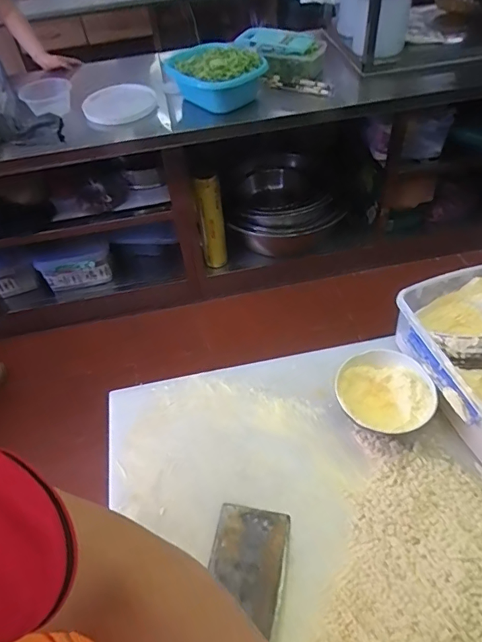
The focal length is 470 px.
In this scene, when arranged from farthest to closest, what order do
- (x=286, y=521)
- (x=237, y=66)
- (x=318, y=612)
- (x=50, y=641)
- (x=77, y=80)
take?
(x=77, y=80), (x=237, y=66), (x=286, y=521), (x=318, y=612), (x=50, y=641)

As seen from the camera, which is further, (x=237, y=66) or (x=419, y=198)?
(x=419, y=198)

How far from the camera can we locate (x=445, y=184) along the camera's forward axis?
184.7 cm

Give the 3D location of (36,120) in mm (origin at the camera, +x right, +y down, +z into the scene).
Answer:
(-652, -639, 1485)

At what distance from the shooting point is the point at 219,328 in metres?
2.00

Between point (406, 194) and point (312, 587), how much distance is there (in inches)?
63.12

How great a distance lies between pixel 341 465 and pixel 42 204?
4.566 feet

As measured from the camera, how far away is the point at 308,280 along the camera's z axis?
2021 mm

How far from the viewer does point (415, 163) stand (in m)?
1.74

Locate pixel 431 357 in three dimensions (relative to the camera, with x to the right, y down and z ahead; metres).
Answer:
(0.291, 0.055, 0.711)

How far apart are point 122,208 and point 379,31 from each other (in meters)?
1.04

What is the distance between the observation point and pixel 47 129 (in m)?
1.50

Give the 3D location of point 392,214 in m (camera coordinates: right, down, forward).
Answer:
(0.617, -0.436, 1.907)

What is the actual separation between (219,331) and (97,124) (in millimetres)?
920

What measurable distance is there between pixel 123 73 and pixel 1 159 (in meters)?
0.82

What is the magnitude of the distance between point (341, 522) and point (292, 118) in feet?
4.15

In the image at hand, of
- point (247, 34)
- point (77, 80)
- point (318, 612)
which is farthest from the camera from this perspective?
point (77, 80)

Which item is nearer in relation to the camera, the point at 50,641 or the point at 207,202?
the point at 50,641

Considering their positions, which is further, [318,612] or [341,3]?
[341,3]

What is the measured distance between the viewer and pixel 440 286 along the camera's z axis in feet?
2.61

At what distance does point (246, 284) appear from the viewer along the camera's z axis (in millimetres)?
1970

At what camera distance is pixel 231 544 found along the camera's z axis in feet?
2.07

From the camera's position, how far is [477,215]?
6.540ft
